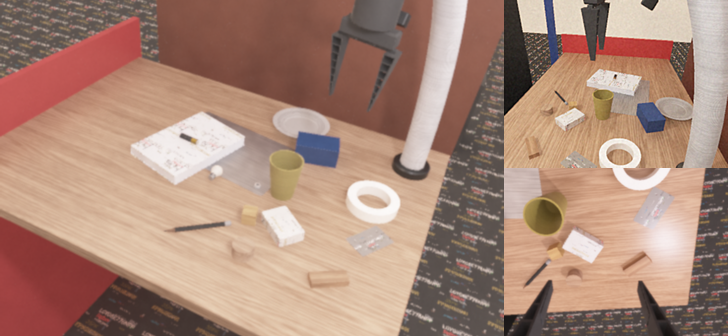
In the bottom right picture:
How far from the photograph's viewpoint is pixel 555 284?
0.503 metres

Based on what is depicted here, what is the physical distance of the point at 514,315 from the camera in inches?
66.29

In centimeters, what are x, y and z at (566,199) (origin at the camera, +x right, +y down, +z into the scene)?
(-11.1, -11.6, 37.3)

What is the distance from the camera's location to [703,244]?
1.463 m

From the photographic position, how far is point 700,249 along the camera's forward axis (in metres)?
1.485

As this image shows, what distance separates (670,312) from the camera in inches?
72.81

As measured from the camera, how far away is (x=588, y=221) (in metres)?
0.409

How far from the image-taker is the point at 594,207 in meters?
0.392

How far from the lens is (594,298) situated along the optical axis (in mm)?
537

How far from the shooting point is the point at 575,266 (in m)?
0.474
